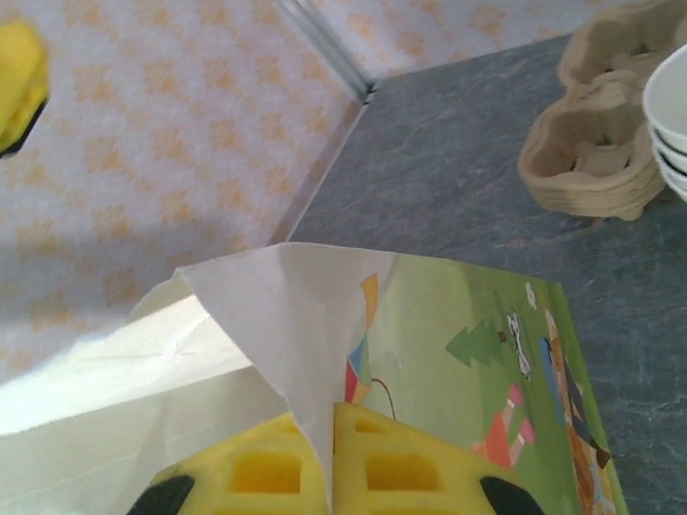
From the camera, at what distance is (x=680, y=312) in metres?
0.341

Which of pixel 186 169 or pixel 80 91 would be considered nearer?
pixel 80 91

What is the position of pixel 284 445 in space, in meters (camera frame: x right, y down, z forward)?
(-0.009, 0.030, 0.072)

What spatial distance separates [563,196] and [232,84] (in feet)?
1.835

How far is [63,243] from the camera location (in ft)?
1.997

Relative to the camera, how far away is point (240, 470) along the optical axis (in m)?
0.068

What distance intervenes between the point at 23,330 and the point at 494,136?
0.650 m

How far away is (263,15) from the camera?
0.759 meters

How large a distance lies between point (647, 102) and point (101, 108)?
629mm

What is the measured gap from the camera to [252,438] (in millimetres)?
74

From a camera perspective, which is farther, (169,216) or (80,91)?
(169,216)

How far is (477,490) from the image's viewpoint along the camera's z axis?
0.061 metres

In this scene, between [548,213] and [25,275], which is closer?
[548,213]

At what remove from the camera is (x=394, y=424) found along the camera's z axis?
80 mm

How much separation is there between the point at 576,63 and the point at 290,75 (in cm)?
50.7

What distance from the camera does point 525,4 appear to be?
1.980 ft

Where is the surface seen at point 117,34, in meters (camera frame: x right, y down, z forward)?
(-0.311, -0.307, 0.622)
